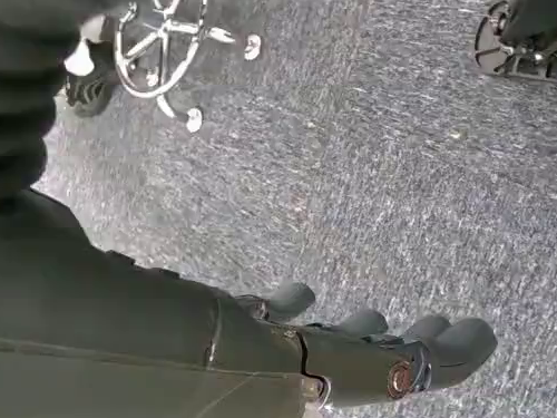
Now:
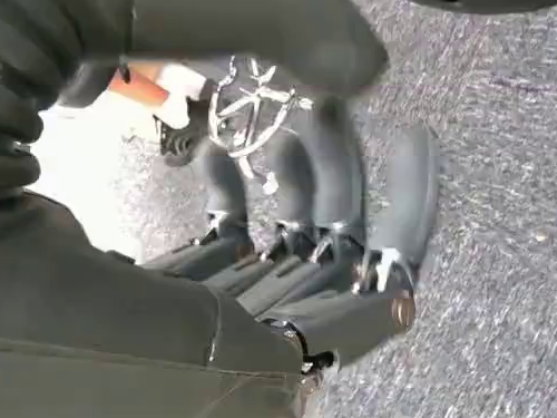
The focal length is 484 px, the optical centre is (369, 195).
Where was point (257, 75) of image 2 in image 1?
[161, 8]
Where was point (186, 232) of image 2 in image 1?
[113, 183]
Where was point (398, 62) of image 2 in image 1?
out of view
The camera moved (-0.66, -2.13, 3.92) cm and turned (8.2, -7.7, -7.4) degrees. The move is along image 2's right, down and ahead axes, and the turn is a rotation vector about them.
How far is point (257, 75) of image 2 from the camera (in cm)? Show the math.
In image 1: (161, 8)
Lens distortion: small
Without the rotation = (161, 8) rotated by (-8.2, 7.7, 7.4) degrees = (260, 71)
Disparity in y = 71 - 75 = -4 px, too small to triangulate
Depth ≈ 116.8 cm
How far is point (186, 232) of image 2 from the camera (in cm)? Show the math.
In image 1: (113, 183)
Lens distortion: small
Without the rotation = (113, 183) rotated by (-8.2, 7.7, 7.4) degrees = (190, 224)
Disparity in y = 224 - 232 = -8 px, too small to triangulate
Depth ≈ 126.8 cm
